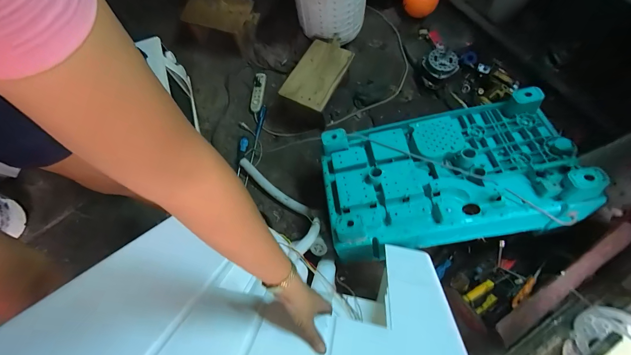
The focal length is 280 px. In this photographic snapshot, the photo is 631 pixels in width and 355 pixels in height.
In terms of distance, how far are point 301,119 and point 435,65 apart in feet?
1.864

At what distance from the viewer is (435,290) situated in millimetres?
622

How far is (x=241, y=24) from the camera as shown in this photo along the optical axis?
4.066 ft

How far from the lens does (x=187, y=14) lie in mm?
1281

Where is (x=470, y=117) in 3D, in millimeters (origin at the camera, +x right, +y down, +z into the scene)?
(484, -188, 888)

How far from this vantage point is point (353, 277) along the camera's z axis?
107.4 centimetres

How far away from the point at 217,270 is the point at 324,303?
0.227 metres

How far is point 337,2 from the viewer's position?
1.034 meters

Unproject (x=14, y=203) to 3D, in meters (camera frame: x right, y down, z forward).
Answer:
(-1.141, 0.100, 1.081)

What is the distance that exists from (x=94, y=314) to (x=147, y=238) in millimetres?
202

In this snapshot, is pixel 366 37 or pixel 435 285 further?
pixel 366 37

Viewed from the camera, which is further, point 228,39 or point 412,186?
point 228,39

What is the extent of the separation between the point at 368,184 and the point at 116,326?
0.632 m

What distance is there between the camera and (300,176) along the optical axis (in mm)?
1090

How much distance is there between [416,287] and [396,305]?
87 millimetres

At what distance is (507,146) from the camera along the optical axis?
2.697 feet

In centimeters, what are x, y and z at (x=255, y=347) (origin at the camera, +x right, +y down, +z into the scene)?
(-9.1, 25.9, 43.4)

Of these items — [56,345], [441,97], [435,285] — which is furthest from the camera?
[441,97]

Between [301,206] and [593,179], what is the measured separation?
0.810 meters

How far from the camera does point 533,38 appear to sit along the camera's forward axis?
118.8 centimetres

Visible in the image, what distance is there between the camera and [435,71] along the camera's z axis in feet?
3.693

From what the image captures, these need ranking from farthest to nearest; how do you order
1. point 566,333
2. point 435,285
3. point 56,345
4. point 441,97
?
point 441,97, point 566,333, point 435,285, point 56,345

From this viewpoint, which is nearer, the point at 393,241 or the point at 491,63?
the point at 393,241
